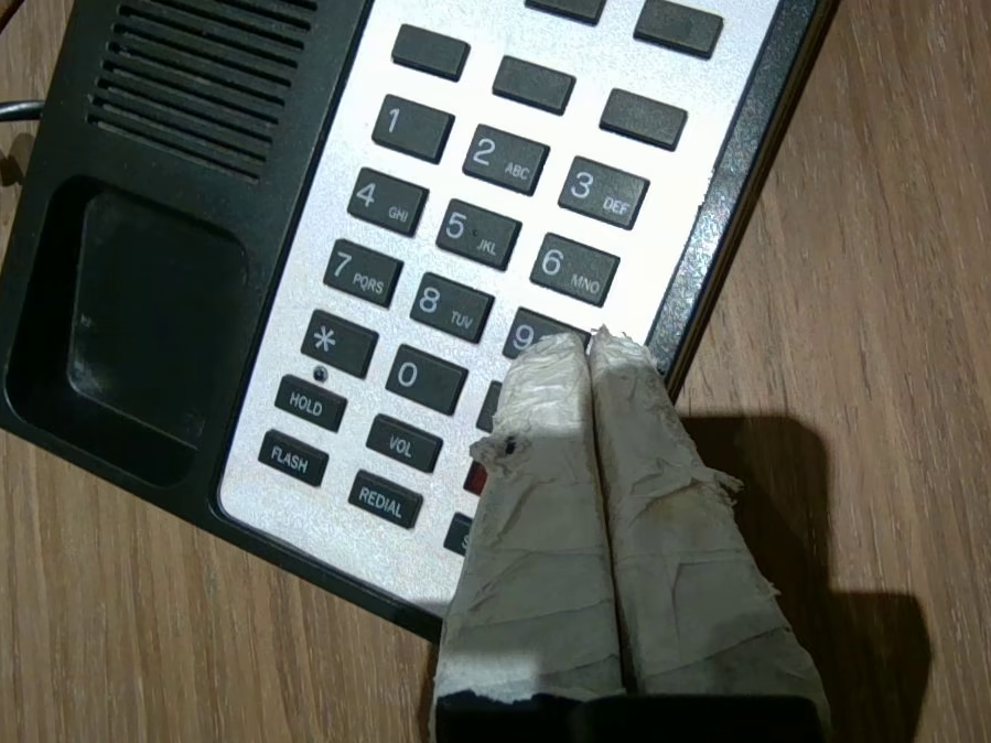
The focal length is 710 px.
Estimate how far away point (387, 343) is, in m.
0.146
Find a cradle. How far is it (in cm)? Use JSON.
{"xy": [148, 287], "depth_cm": 16.6}
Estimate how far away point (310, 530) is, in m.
0.154
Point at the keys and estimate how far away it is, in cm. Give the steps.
Pixel: (456, 233)
Edge pixels: (443, 222), (513, 247)
Apparent span = sqrt((513 - 443)**2 + (247 - 222)**2) = 74 px
Real span ~ 1.5 cm
Depth = focal length * real span / apparent span = 710 * 1.5 / 74 = 14.4 cm
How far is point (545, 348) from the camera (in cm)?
11.4
